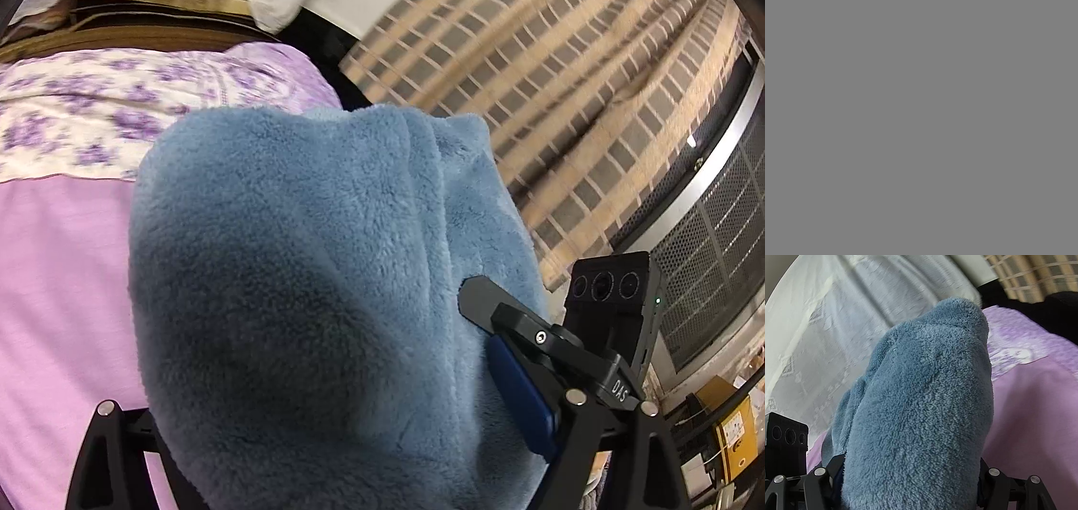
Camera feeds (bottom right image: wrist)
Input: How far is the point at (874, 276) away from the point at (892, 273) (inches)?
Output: ~3.5 in
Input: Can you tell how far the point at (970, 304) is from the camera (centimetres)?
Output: ~10.7 cm
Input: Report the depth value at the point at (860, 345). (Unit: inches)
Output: ~28.9 in
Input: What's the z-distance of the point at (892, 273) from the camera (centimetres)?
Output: ~60.2 cm
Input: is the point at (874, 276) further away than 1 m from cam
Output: no
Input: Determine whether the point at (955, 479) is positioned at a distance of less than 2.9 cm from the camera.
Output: no
